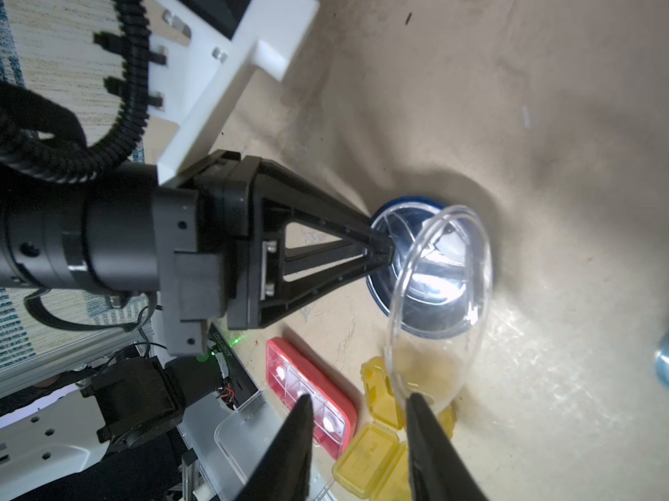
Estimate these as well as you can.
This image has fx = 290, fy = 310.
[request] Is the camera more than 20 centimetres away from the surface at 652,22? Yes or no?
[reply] No
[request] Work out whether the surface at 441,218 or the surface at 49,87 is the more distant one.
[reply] The surface at 49,87
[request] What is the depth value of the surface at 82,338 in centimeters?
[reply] 64.8 centimetres
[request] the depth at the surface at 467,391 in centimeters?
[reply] 16.8 centimetres
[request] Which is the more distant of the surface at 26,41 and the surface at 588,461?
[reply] The surface at 26,41
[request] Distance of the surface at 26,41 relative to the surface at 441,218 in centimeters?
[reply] 52.2 centimetres
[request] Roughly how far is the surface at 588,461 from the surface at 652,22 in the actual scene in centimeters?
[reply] 17.2 centimetres
